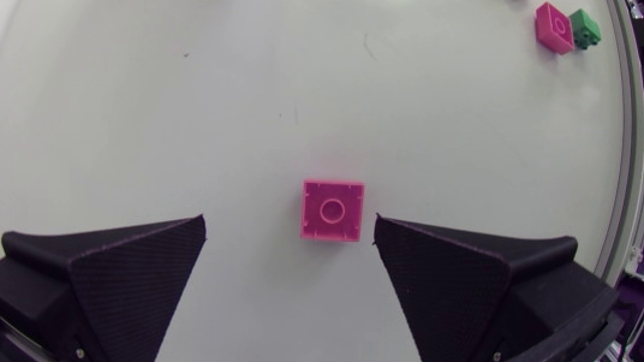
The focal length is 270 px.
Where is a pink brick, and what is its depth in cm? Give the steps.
Position in the image: (333, 197)
Opposite edges: (303, 208), (362, 212)
Span in pixels = √((362 − 303)² + (212 − 208)²) = 59 px
True span ≈ 3.1 cm
Depth = focal length × true span / span in pixels = 270 × 3.1 / 59 = 14.2 cm
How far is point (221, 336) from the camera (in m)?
0.168
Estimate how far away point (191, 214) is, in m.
0.171
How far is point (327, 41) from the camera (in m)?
0.161
